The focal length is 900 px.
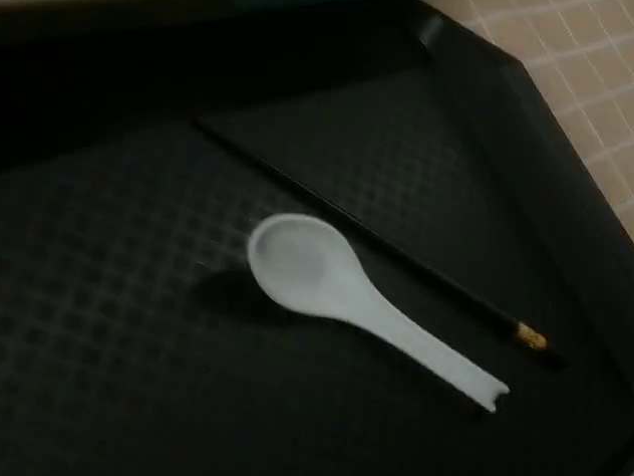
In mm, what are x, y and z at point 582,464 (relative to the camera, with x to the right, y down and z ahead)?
(148, 127, 495)

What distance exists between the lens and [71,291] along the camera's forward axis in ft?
1.29

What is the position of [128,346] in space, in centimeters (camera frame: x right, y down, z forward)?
(-7.9, 4.6, 39.3)

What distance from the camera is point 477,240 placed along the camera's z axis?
53.6 cm

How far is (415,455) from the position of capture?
0.44 m

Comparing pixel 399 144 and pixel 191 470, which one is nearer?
pixel 191 470

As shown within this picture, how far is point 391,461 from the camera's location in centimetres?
43.3

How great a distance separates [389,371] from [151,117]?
0.17 metres

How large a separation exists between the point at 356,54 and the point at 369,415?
0.23 meters

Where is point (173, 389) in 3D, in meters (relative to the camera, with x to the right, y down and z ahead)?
(-0.061, 0.065, 0.394)

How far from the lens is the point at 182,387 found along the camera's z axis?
39.7 cm

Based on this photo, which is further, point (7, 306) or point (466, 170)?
point (466, 170)

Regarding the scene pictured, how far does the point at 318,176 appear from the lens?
1.617ft

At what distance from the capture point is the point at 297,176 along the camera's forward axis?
1.592ft

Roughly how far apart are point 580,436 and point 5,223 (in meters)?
0.32

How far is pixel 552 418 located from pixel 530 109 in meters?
0.19

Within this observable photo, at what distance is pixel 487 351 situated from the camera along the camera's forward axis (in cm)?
49.6

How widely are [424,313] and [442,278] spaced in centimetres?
2.3

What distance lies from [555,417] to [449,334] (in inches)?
3.19

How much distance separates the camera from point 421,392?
0.46m
